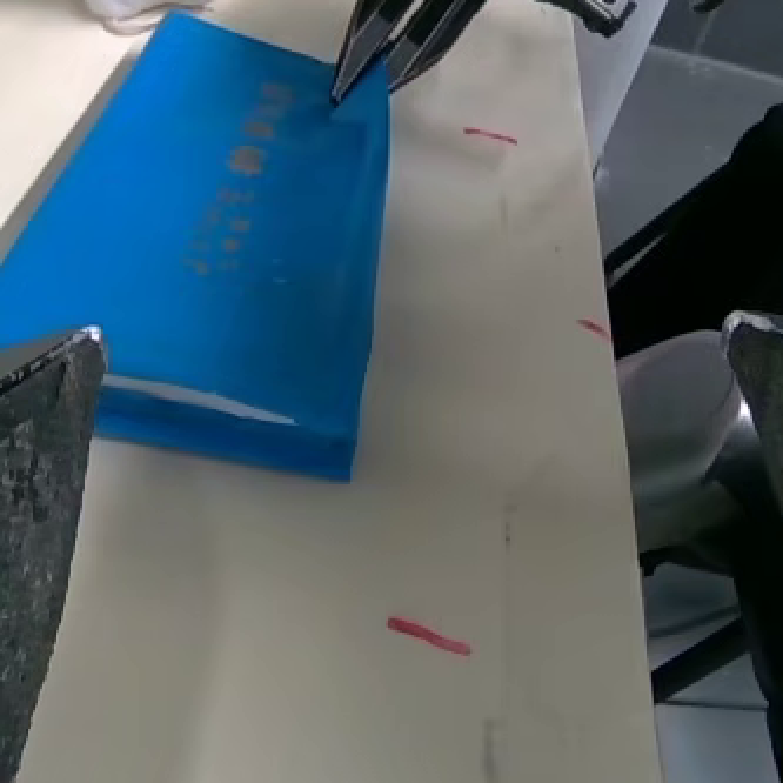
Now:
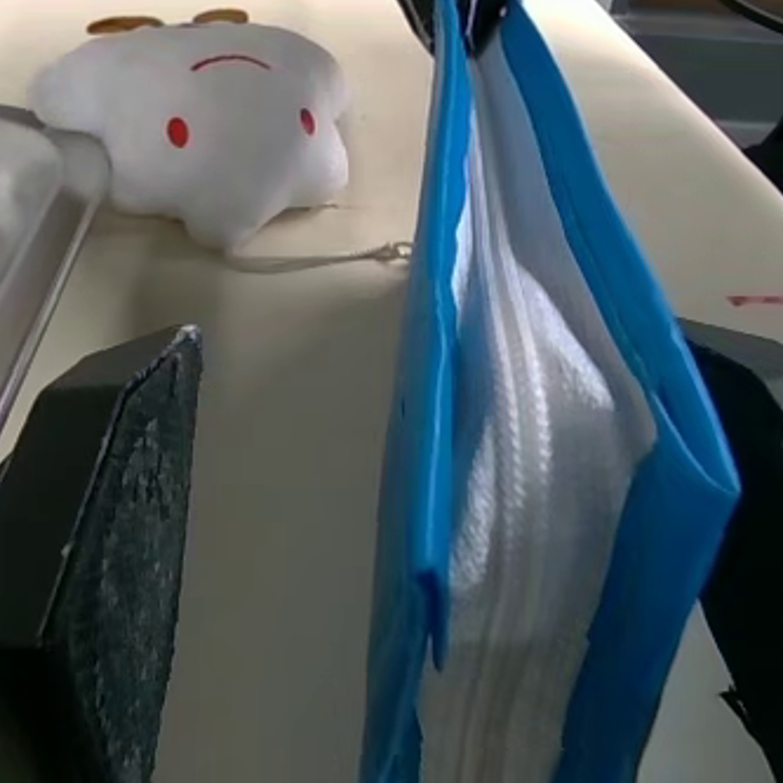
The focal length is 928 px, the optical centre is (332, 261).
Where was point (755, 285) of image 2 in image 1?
[490, 128]
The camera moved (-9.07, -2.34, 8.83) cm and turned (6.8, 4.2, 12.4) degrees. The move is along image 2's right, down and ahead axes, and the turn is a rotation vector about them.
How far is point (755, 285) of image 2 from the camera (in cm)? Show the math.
In image 1: (490, 128)
Lens distortion: small
With the camera's turn undone = (490, 128) rotated by (-6.8, -4.2, -12.4) degrees = (400, 216)
Disparity in x = 400 − 755 = -355 px
Pixels from centre = 400 − 332 = 68 px
Depth = (focal length × move right − pixels from centre × move ahead) / disparity = (928 × (-9.07) − 68 × 8.83) / (-355) = (-8416.96 − 600.44) / (-355) = -9017.4 / (-355) = 25.4 cm
